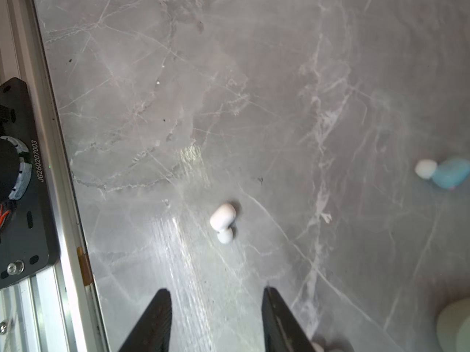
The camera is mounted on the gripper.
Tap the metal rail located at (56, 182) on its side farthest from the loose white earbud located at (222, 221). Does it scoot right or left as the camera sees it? Right.
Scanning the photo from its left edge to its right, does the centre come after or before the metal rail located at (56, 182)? After.
